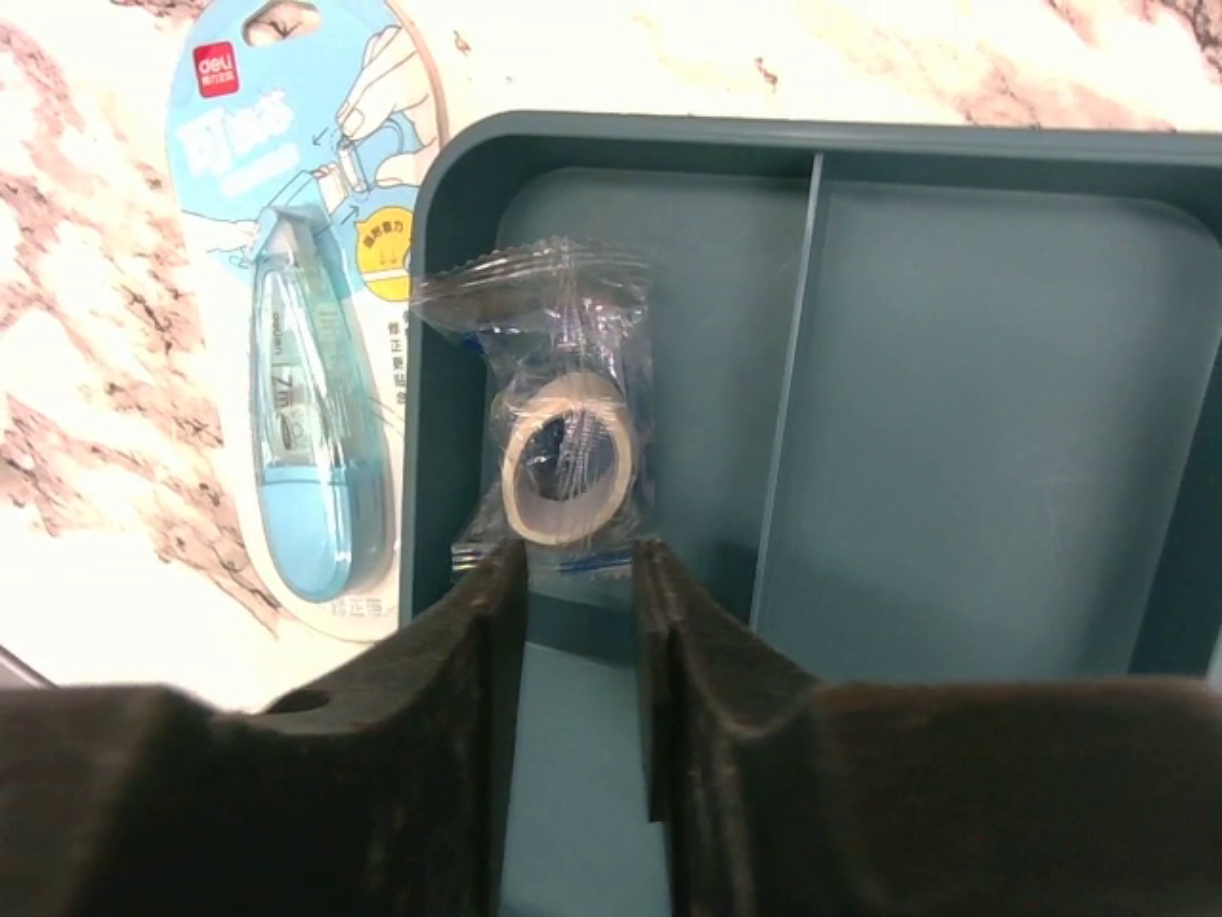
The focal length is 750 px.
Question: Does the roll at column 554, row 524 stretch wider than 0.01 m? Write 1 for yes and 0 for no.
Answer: 1

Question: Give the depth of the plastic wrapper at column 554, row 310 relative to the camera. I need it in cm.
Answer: roughly 15.1 cm

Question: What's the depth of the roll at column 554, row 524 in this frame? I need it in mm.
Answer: roughly 157 mm

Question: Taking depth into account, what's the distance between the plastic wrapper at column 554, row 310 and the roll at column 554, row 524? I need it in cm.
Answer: roughly 4.4 cm

